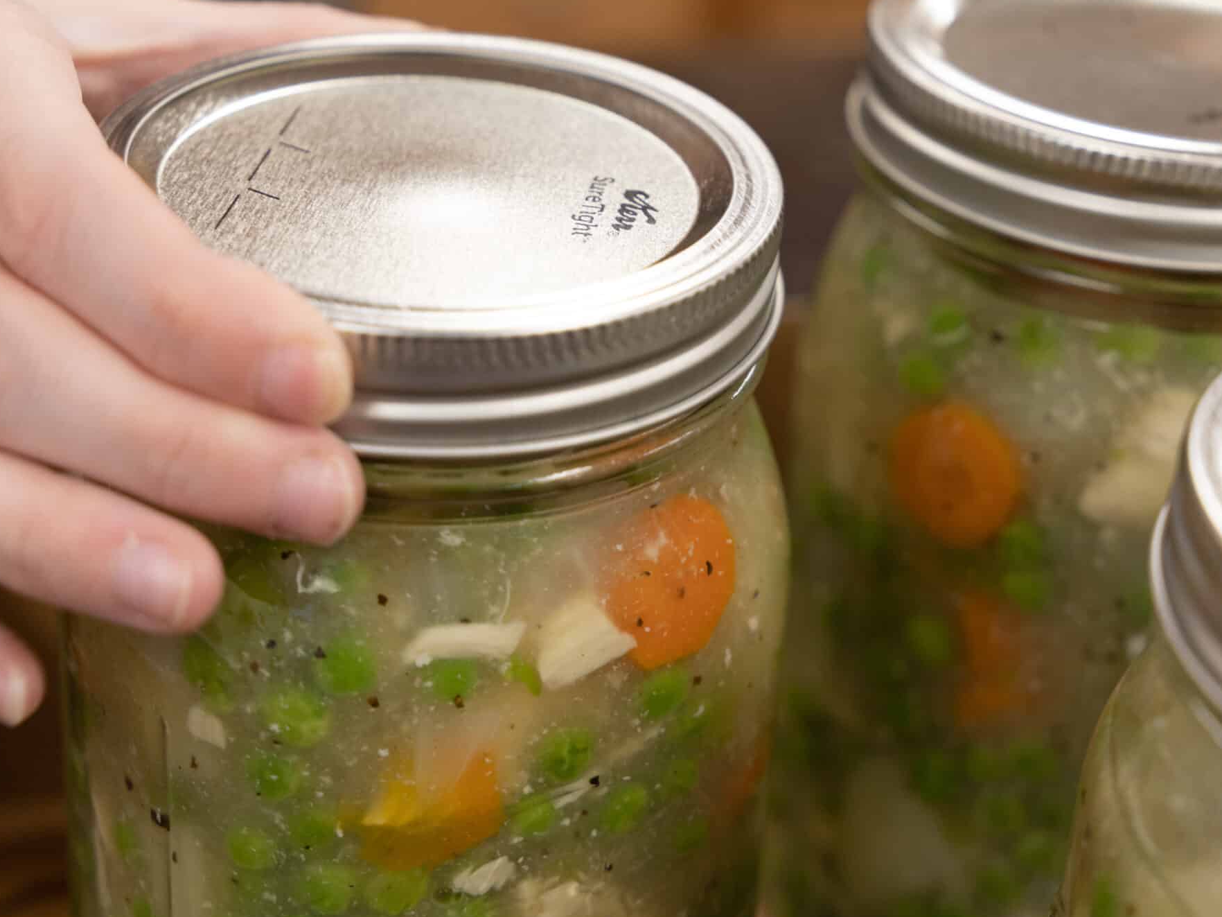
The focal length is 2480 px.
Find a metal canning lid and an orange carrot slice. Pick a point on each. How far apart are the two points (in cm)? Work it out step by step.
Metal canning lid: at (483, 229), depth ≈ 32.8 cm
Orange carrot slice: at (671, 581), depth ≈ 32.7 cm
Difference in the image plane ≈ 5.3 cm
Depth difference = 32.8 - 32.7 = 0.1 cm
Distance = sqrt(difference in the image plane^2 + depth difference^2) = sqrt(5.3^2 + 0.1^2) = 5.3 cm
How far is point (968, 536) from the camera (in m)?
0.391
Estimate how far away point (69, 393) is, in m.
0.294
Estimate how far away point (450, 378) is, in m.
0.302
